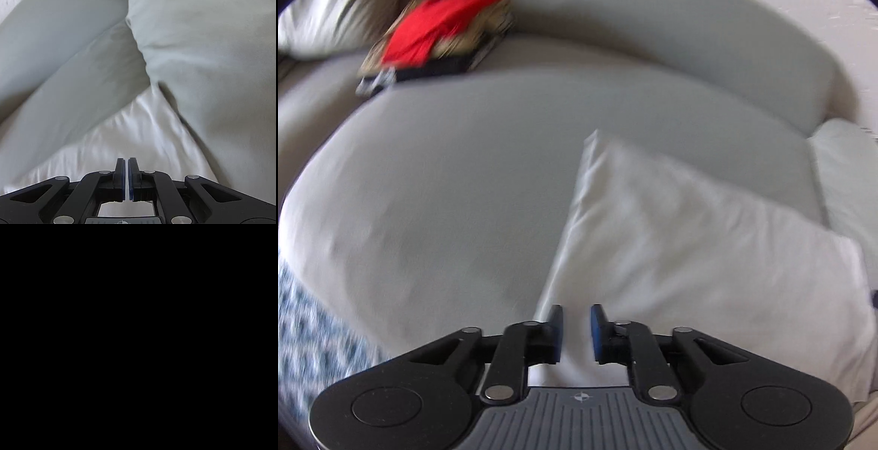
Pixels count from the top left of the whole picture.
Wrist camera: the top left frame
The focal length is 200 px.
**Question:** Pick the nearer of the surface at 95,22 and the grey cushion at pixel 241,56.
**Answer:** grey cushion at pixel 241,56

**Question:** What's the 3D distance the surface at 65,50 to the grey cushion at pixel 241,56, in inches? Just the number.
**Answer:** 17.7

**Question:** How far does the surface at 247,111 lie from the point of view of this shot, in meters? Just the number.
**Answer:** 0.139

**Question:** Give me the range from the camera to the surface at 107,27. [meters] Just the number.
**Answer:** 0.449

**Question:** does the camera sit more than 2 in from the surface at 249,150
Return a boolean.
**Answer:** true

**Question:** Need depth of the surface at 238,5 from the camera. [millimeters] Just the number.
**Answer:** 162

